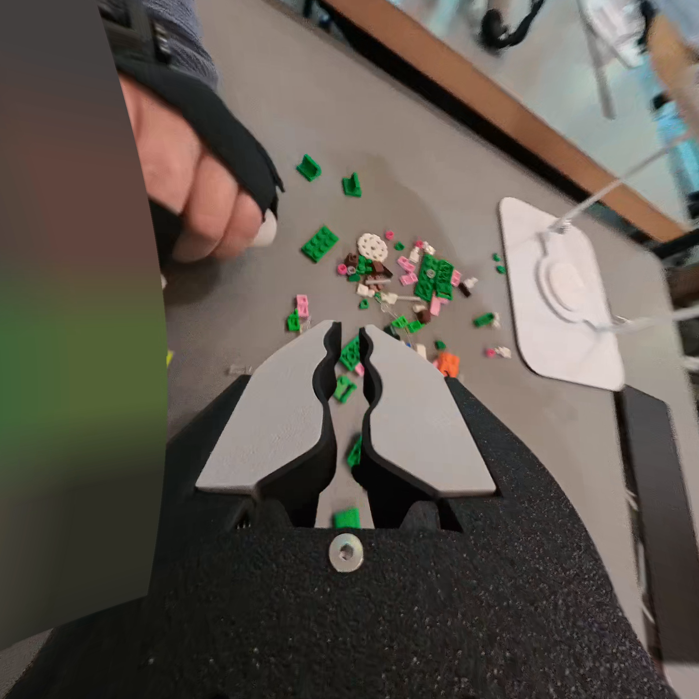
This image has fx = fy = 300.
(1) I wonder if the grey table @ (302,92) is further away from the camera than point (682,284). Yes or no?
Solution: No.
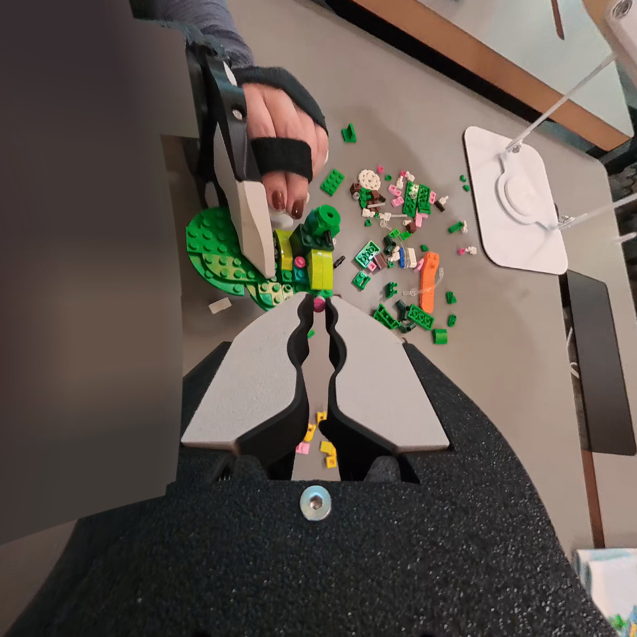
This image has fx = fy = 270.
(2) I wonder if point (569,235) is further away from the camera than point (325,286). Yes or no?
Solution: Yes.
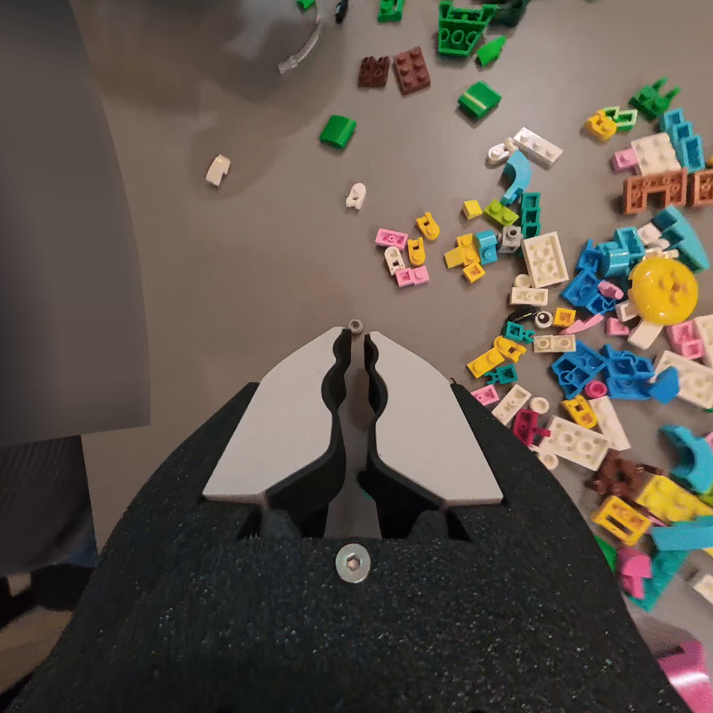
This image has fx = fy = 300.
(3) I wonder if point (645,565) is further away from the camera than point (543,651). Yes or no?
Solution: Yes.
